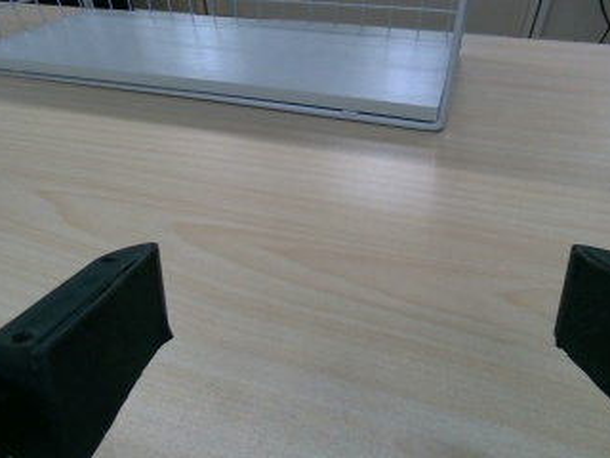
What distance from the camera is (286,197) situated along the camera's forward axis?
214 mm

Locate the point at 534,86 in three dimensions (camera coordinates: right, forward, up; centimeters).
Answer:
(17.6, 30.9, 10.9)

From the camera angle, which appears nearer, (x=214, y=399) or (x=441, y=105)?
(x=214, y=399)

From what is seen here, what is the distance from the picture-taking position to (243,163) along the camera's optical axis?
9.48 inches

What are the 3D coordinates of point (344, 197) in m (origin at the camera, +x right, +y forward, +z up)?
(0.020, 0.212, 0.016)

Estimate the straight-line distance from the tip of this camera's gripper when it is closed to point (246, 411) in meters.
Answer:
0.06

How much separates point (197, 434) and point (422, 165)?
175 millimetres

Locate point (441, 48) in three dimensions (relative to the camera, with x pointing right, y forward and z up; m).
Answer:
(0.114, 0.341, 0.151)

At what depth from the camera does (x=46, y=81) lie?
0.35 m

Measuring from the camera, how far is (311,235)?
0.19m

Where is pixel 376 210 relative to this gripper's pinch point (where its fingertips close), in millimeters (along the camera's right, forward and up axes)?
(22, 91, 15)

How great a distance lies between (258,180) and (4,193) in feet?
0.44

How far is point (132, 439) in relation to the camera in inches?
4.97

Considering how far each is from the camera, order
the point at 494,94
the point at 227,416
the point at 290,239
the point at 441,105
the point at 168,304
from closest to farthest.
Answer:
the point at 227,416 < the point at 168,304 < the point at 290,239 < the point at 441,105 < the point at 494,94

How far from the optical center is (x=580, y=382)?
0.13 metres

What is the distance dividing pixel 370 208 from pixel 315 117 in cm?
10.5

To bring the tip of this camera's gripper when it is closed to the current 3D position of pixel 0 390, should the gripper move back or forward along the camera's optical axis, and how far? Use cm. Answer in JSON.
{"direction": "back", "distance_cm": 5.4}

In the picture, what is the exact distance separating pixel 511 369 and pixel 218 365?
10.0cm

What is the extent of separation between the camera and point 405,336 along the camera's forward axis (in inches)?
5.84

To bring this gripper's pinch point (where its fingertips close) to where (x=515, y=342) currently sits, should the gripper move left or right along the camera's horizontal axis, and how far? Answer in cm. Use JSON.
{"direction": "right", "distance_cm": 6.2}

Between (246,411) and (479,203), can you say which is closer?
(246,411)

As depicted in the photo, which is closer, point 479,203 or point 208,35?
point 479,203

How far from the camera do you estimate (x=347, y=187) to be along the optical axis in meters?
0.22

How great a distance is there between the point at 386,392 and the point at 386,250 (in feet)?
0.21

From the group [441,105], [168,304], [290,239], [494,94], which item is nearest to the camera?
[168,304]

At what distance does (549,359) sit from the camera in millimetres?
139

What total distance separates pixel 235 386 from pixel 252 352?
0.01m
